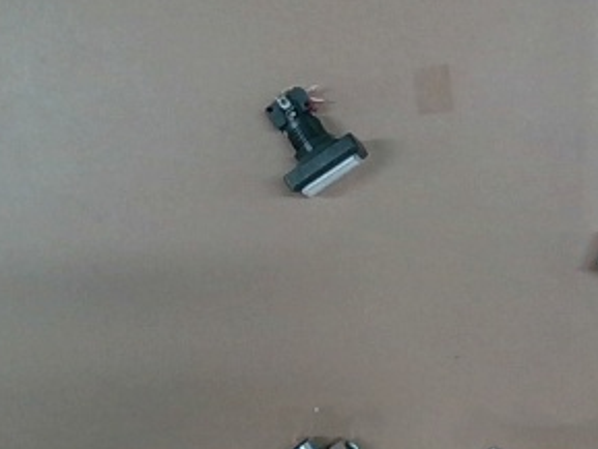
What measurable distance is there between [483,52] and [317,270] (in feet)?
0.578

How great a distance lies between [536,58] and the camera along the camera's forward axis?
1.626 ft

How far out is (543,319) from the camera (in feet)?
1.662

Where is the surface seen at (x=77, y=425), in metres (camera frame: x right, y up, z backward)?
(-0.149, -0.137, -0.569)

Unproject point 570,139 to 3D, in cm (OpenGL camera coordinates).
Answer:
(17.3, 5.4, -49.6)

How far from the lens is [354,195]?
52.3cm

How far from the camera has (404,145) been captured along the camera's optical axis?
51.5 cm

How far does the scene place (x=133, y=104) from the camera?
1.785 ft

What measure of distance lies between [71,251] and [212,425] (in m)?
0.149

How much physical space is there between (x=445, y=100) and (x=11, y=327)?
1.080 ft

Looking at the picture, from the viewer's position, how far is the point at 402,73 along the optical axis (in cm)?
51.2

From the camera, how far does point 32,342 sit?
0.570 m

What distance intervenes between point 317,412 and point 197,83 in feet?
0.756

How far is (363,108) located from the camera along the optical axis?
0.518 metres

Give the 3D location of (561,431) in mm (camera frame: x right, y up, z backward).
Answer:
(174, -137, -510)

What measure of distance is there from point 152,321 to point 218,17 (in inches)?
8.05

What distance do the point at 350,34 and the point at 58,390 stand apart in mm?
309

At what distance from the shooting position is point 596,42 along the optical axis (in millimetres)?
488

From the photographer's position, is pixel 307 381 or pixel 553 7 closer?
pixel 553 7

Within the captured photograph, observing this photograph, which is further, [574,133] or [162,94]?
[162,94]

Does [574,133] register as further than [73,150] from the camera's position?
No
